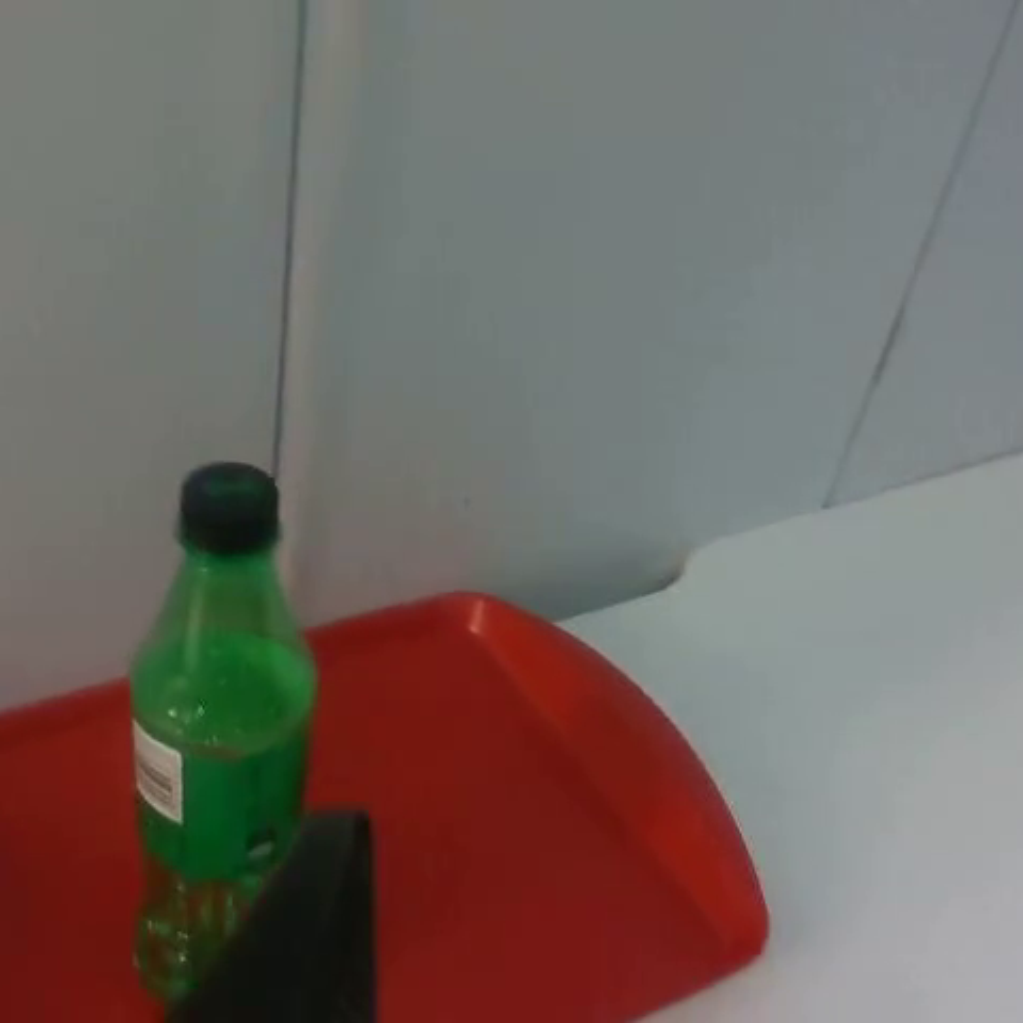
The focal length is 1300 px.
In this picture, the bottle is positioned, with respect to the tray at (x=565, y=874), to the left.
The way the bottle must go, vertically in the frame, to land at the tray at (x=565, y=874) is down.
Taking the cap at (x=229, y=499) as reference, the tray at (x=565, y=874) appears on the right side in the photo.
The vertical direction in the picture that takes the bottle to the cap at (x=229, y=499) is up.
the depth move for the tray at (x=565, y=874) to reach the cap at (x=229, y=499), relative to the camera, is closer
